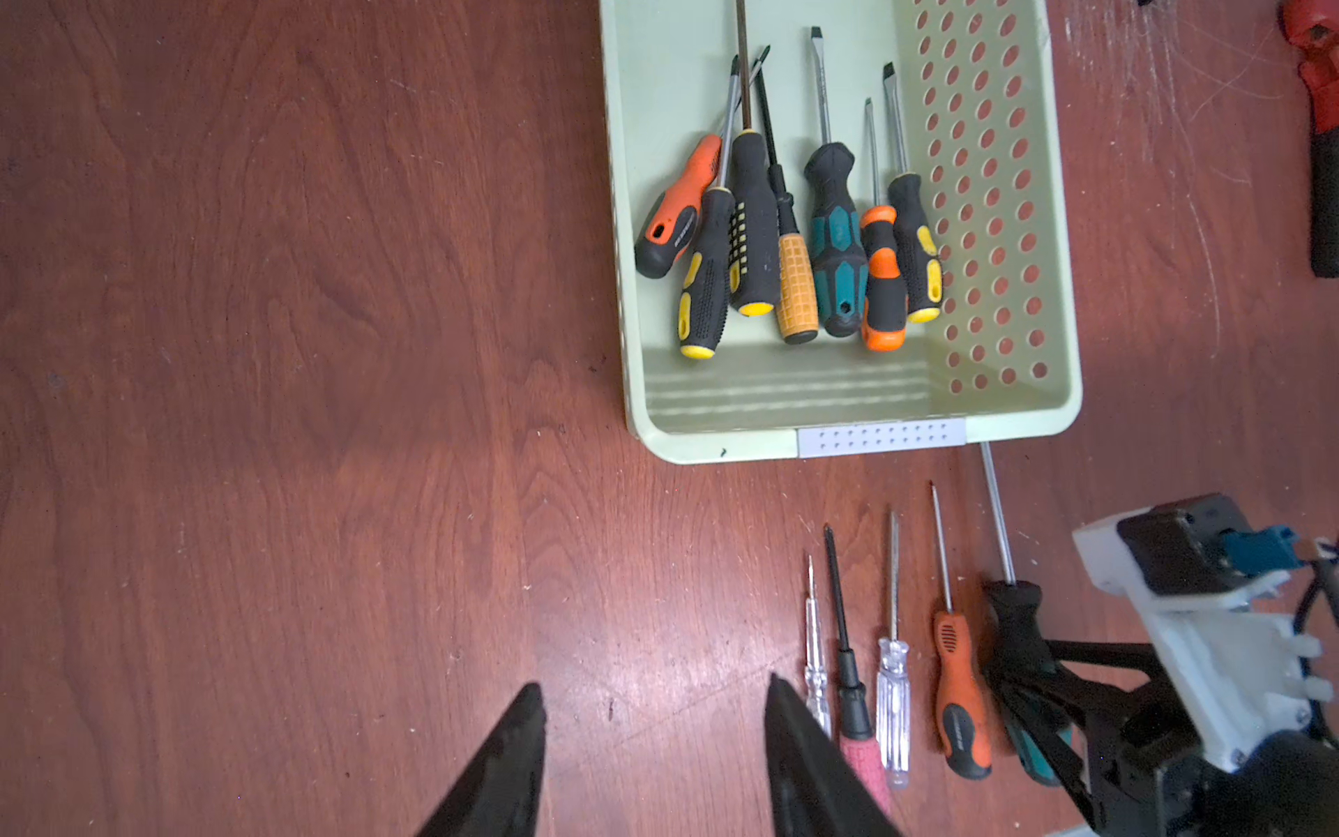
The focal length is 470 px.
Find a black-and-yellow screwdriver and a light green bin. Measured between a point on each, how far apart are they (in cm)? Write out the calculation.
Black-and-yellow screwdriver: pixel (918, 254), depth: about 27.5 cm
Light green bin: pixel (983, 379), depth: about 26.1 cm
Gap in the image plane: about 7.6 cm
Depth gap = 27.5 - 26.1 = 1.4 cm
Straight-line distance = sqrt(gap in the image plane^2 + depth gap^2) = sqrt(7.6^2 + 1.4^2) = 7.7 cm
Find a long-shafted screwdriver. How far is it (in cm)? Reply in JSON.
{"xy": [886, 294], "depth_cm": 26.6}
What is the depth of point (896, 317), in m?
0.264
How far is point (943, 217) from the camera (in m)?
0.282
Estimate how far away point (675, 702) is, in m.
0.254
